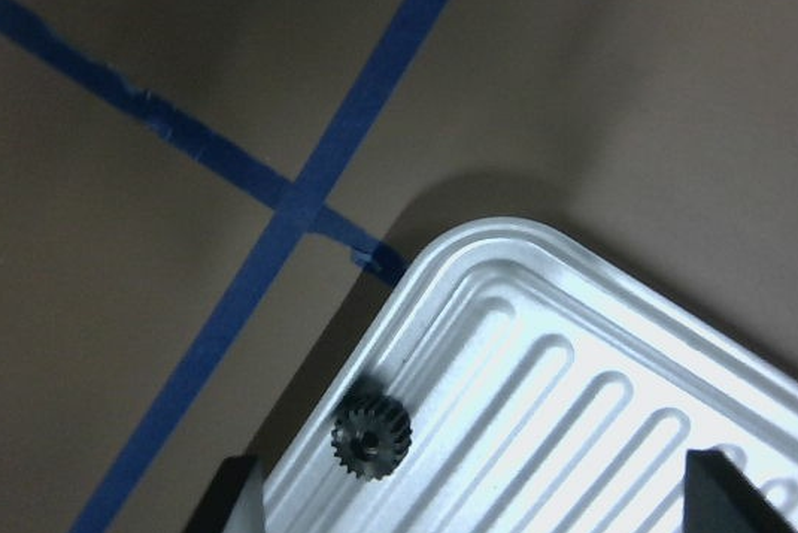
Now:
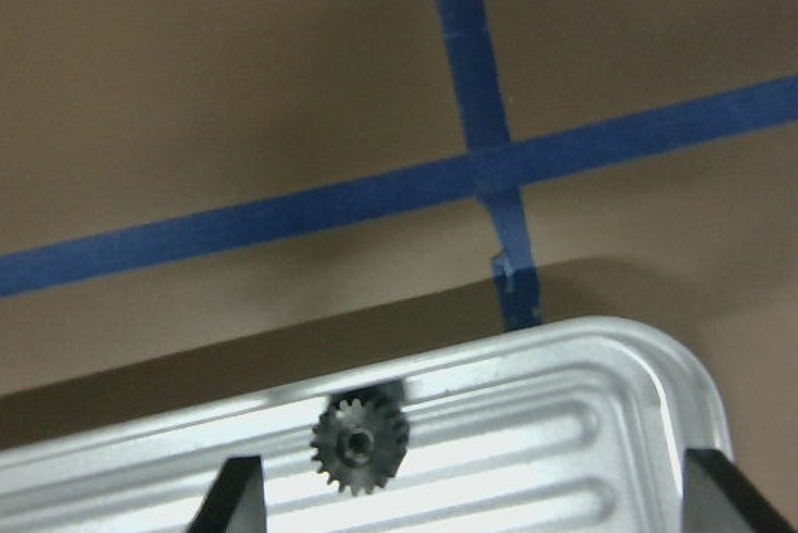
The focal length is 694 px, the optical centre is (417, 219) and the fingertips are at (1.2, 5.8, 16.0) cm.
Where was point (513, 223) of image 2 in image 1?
[342, 227]
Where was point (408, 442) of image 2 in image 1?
[407, 412]
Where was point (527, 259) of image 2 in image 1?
[371, 241]
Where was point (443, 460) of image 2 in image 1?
[439, 407]
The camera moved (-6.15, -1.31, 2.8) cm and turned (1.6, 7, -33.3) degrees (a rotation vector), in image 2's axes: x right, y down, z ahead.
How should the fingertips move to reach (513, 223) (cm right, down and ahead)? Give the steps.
Same point in image 1: (342, 227)
Lens distortion: small
Corrected for the turn = (342, 227) rotated by (-1.6, -7, 33.3) degrees = (262, 178)
Disparity in x = 262 - 513 = -251 px
Pixels from centre = 262 - 417 = -155 px
Depth = (focal length * move right - pixels from centre * move ahead) / disparity = (694 * (-6.15) - (-155) * 2.8) / (-251) = (-4268.1 - (-434)) / (-251) = -3834.1 / (-251) = 15.3 cm
Right of the camera = (x - centre x) * depth / focal length = (513 - 417) * 15.3 / 694 = 2.1 cm
Down from the camera = (y - centre y) * depth / focal length = (223 - 219) * 15.3 / 694 = 0.1 cm
From the fingertips = (right, down, depth) - fingertips = (2.1, 0.1, 15.3) - (1.2, 5.8, 16.0) = (0.9, -5.7, -0.7) cm
Between the fingers? no
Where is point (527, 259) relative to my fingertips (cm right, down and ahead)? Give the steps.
Same point in image 1: (371, 241)
Lens distortion: small
Corrected for the turn = (371, 241) rotated by (-1.6, -7, 33.3) degrees = (279, 206)
Disparity in x = 279 - 527 = -248 px
Pixels from centre = 279 - 417 = -138 px
Depth = (focal length * move right - pixels from centre * move ahead) / disparity = (694 * (-6.15) - (-138) * 2.8) / (-248) = (-4268.1 - (-386.4)) / (-248) = -3881.7 / (-248) = 15.7 cm
Right of the camera = (x - centre x) * depth / focal length = (527 - 417) * 15.7 / 694 = 2.5 cm
Down from the camera = (y - centre y) * depth / focal length = (259 - 219) * 15.7 / 694 = 0.9 cm
From the fingertips = (right, down, depth) - fingertips = (2.5, 0.9, 15.7) - (1.2, 5.8, 16.0) = (1.3, -4.9, -0.3) cm
Between the fingers? no
